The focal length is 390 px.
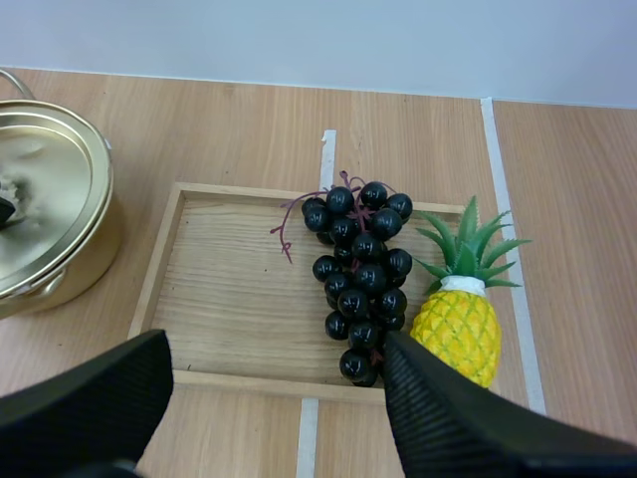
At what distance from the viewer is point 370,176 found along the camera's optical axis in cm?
36.6

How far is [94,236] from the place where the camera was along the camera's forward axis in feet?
0.899

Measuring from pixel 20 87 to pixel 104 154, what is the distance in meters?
0.104

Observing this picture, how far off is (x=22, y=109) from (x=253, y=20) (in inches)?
8.03

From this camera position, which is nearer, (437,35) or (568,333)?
(568,333)

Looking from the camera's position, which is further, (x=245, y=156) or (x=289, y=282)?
(x=245, y=156)

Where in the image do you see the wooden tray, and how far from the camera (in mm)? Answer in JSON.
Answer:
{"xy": [230, 298], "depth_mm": 302}

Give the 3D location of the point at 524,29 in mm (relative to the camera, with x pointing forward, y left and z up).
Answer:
(340, -181, 190)

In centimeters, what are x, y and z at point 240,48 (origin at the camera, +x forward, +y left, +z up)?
(37.8, 8.0, 19.2)

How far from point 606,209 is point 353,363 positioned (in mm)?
288

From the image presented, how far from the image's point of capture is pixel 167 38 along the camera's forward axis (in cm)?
37.4

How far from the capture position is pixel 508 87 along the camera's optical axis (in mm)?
398

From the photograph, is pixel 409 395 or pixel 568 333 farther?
pixel 568 333

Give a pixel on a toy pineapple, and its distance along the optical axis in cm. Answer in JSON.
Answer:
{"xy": [456, 329], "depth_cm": 23.7}

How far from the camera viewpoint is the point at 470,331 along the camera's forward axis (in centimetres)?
23.5

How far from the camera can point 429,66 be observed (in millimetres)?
382

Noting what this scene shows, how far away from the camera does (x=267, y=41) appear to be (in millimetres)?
369

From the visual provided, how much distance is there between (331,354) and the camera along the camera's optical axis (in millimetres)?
285

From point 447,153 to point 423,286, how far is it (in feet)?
0.487
